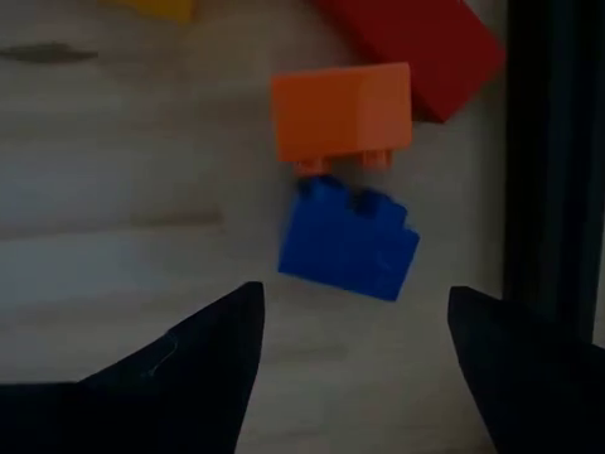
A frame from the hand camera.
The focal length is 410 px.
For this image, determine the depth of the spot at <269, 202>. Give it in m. 0.131 meters
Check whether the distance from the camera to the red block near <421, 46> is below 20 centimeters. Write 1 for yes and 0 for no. 1
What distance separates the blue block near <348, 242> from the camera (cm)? 10.2 centimeters
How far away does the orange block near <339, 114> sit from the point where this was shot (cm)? 9.4 centimeters
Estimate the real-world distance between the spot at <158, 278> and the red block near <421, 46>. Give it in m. 0.105 meters
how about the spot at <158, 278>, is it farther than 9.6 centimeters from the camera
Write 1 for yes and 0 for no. 1
